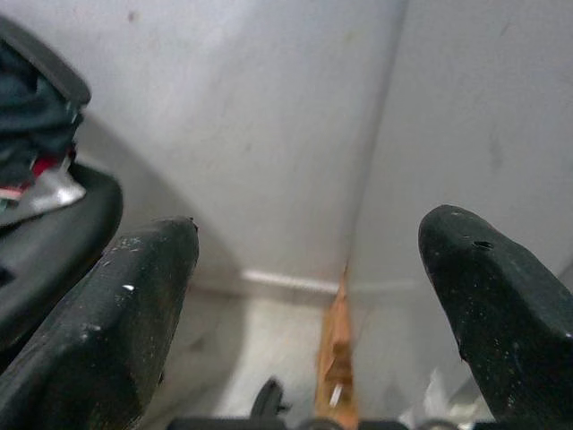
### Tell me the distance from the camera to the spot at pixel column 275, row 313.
Roughly 93.8 centimeters.

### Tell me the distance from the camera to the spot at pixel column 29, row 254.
Roughly 46.1 centimeters.

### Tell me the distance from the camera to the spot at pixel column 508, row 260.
Roughly 7.1 centimeters.

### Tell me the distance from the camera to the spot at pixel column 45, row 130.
Roughly 47.7 centimeters.

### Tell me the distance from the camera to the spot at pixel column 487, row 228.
Roughly 8.5 centimeters.

